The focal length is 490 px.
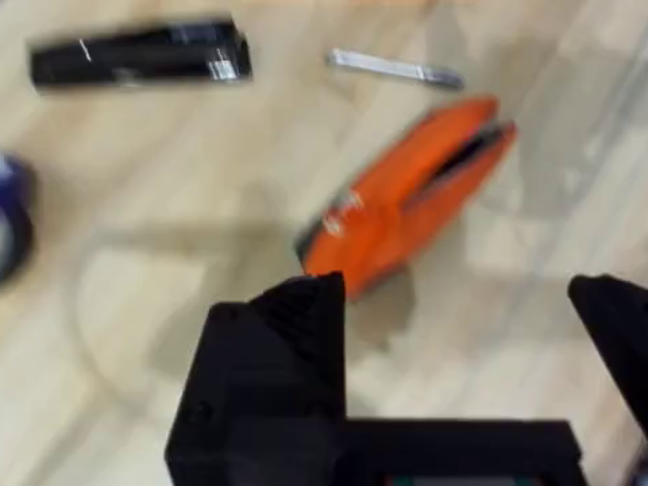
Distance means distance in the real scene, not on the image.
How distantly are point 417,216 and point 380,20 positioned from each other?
235mm

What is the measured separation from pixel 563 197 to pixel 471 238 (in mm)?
116

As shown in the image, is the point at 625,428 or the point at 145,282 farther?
the point at 625,428

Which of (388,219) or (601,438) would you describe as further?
(601,438)

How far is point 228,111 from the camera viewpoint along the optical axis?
460 mm

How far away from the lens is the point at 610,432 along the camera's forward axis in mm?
501

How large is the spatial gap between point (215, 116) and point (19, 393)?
0.284 meters

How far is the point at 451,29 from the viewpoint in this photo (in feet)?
1.672

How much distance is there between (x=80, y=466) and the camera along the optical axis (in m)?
0.411

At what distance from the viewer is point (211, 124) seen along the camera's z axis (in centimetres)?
45.7

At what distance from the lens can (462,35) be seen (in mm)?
511

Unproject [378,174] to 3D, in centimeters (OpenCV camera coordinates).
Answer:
(4.6, -5.7, 41.2)

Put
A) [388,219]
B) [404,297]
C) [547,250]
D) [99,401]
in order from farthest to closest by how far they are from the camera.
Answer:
[547,250]
[404,297]
[99,401]
[388,219]

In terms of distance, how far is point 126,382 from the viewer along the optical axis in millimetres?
422

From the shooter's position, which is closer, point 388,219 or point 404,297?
point 388,219

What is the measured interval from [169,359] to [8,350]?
0.409 ft

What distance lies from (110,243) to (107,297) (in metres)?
0.046

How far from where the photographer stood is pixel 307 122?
0.472 meters

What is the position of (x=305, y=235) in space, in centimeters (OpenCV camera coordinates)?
(-1.7, -0.7, 45.9)

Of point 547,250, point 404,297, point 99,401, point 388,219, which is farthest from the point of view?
point 547,250

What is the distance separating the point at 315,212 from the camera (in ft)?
1.522

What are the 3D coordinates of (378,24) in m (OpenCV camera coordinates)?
(0.056, -0.220, 0.496)

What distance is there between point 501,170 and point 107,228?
38.2cm
